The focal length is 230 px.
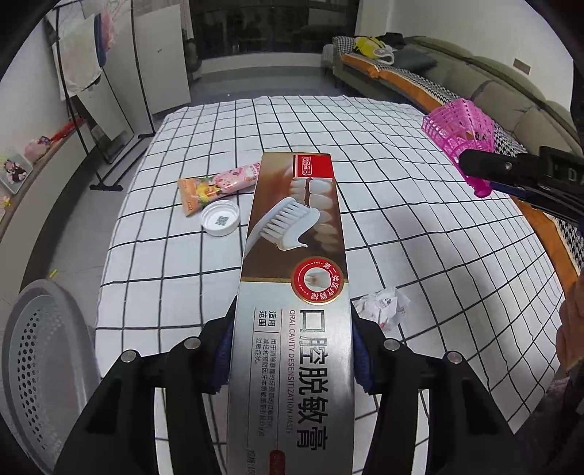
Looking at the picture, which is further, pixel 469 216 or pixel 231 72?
pixel 231 72

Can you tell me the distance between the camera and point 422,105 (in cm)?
83.0

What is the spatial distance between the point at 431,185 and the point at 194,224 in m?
0.32

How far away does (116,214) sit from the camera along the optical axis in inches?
31.66

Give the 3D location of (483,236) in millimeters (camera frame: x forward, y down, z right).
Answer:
(227, -11, 265)

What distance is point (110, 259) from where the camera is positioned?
0.597 feet

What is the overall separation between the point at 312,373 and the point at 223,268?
0.436 ft

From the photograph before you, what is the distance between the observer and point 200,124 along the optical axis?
1.184 ft

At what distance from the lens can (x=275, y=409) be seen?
0.07 metres

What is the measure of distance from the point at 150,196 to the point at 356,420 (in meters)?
0.32

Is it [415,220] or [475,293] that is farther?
[415,220]

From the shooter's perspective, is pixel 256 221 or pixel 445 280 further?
pixel 445 280

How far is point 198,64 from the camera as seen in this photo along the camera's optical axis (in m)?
1.90

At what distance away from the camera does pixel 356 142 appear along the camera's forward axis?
0.33 metres

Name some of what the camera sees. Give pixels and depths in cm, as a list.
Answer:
- checked cloth (420, 175): 28.8 cm

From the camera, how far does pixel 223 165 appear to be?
0.28 m

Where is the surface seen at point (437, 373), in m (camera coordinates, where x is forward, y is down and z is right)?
(0.062, 0.049, 0.056)

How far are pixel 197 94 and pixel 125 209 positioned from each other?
7.601ft
